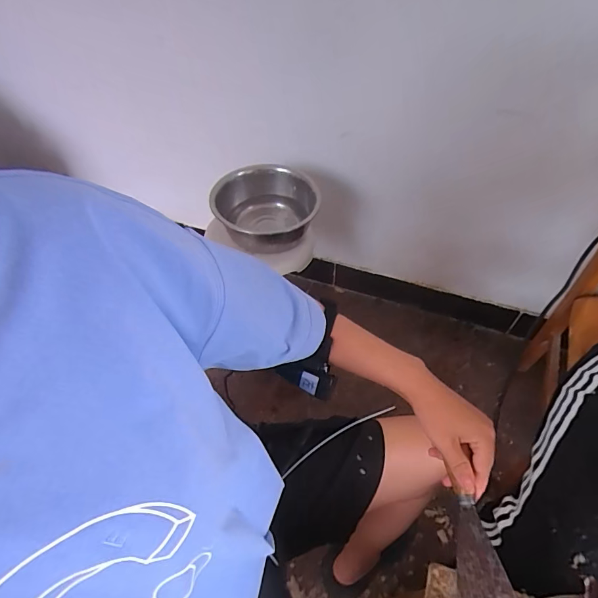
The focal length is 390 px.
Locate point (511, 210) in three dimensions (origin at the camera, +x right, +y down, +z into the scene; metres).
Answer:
(0.568, -0.236, 1.047)

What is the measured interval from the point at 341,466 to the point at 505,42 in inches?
28.95

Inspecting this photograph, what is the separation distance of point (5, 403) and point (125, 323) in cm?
6.6

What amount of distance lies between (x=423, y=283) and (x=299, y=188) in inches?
21.50

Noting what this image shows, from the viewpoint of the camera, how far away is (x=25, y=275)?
0.180m

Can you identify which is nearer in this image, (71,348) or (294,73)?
(71,348)

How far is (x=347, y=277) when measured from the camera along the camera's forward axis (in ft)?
4.628

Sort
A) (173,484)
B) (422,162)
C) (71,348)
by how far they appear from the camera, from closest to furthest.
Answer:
(71,348)
(173,484)
(422,162)

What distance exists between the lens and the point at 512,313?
123.6 cm

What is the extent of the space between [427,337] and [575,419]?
2.367ft

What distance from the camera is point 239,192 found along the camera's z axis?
39.17 inches

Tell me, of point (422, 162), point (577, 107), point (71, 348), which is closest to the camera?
point (71, 348)

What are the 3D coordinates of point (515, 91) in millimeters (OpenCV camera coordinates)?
(423, -405, 767)

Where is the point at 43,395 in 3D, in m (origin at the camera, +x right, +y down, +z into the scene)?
(-0.120, 0.045, 0.184)

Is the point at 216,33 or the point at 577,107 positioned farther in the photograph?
the point at 577,107

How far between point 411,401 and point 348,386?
0.859 meters

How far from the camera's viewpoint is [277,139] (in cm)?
93.6

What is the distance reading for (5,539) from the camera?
0.537ft

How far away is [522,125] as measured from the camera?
84.3cm

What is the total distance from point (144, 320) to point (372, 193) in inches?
38.82

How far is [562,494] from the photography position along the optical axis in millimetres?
536

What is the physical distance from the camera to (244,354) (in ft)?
1.193

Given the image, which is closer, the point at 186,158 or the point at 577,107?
the point at 577,107
